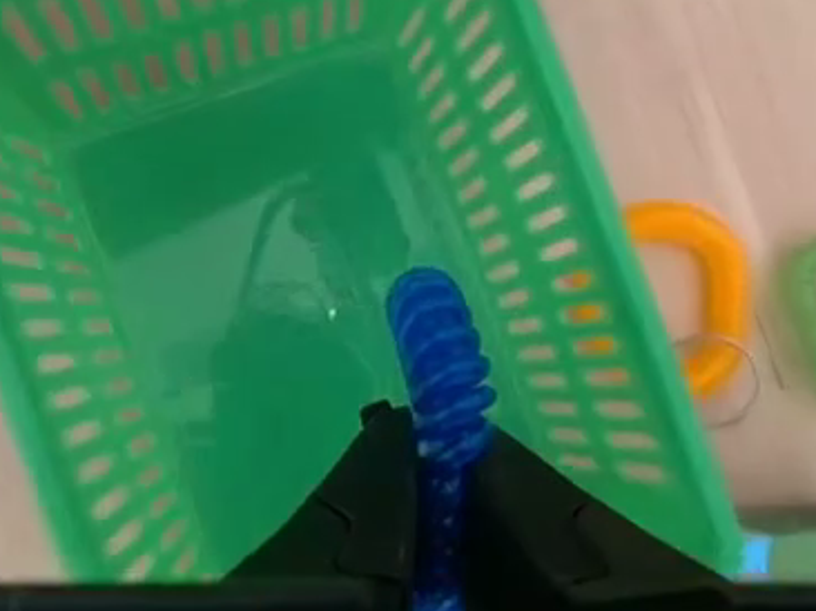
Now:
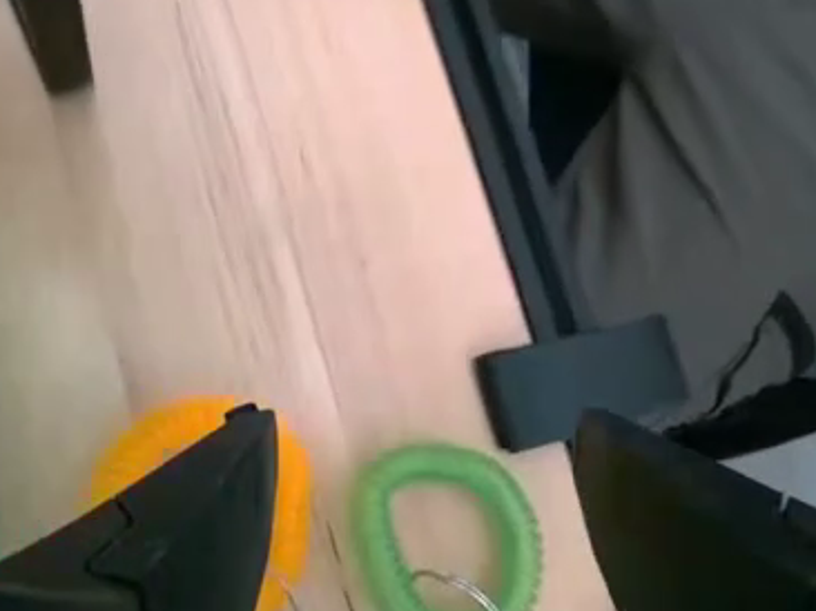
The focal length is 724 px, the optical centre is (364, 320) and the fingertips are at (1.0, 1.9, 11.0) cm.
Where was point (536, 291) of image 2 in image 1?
out of view
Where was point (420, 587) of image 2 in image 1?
out of view
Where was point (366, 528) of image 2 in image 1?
[799, 303]
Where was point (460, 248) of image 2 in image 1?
out of view
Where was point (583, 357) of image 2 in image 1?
out of view
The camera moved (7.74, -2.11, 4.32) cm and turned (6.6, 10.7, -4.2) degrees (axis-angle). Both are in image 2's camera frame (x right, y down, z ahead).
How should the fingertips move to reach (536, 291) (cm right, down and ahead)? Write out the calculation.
Match in image 1: out of view, so can't triangulate
Depth by eye ~ 19.7 cm
Right of the camera = (x - centre x) * depth / focal length = (536 - 364) * 19.7 / 724 = 4.7 cm
Down from the camera = (y - centre y) * depth / focal length = (291 - 320) * 19.7 / 724 = -0.8 cm
Offset = (right, down, depth) - fingertips = (4.7, -0.8, 19.7) - (1.0, 1.9, 11.0) = (3.7, -2.7, 8.7) cm
Between the fingers? no
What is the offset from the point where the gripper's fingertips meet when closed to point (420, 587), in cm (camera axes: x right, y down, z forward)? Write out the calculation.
Match in image 1: out of view, so can't triangulate
Depth by eye ~ 17.2 cm
Right of the camera = (x - centre x) * depth / focal length = (420 - 364) * 17.2 / 724 = 1.3 cm
Down from the camera = (y - centre y) * depth / focal length = (587 - 320) * 17.2 / 724 = 6.3 cm
Offset = (right, down, depth) - fingertips = (1.3, 6.3, 17.2) - (1.0, 1.9, 11.0) = (0.3, 4.4, 6.2) cm
Between the fingers? no
